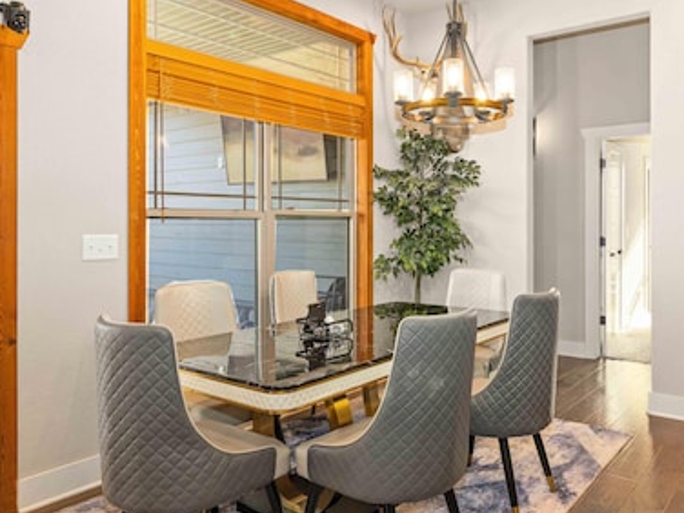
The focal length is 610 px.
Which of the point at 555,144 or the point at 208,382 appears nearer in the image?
the point at 208,382

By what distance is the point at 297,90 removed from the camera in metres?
4.22

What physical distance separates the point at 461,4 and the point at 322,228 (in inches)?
83.4

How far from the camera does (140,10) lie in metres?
3.31

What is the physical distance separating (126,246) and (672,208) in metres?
3.36

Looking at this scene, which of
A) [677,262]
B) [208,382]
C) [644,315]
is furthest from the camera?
[644,315]

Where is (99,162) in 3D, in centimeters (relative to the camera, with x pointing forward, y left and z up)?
(317, 119, 46)

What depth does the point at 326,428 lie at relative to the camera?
3.79m

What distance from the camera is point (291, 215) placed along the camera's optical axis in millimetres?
4341

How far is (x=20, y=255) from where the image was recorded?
290cm

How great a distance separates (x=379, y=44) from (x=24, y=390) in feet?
11.6

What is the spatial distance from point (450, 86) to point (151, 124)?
5.50 ft

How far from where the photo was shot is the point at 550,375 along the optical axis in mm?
2618

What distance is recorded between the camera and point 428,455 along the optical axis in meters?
1.95

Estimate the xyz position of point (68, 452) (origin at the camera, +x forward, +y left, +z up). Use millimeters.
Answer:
(3072, 1307, -947)

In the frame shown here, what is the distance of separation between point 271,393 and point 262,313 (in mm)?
2157

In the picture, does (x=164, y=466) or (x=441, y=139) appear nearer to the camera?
(x=164, y=466)

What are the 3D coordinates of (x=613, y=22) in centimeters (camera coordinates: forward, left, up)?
(416, -192, 165)

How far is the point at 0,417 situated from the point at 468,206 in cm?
348

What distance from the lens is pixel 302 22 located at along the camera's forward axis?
4.34 metres

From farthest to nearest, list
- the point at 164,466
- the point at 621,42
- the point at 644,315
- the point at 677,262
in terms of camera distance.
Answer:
the point at 644,315 → the point at 621,42 → the point at 677,262 → the point at 164,466

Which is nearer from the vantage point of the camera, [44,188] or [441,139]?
[44,188]

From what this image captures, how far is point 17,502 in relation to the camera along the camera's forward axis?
2874 millimetres
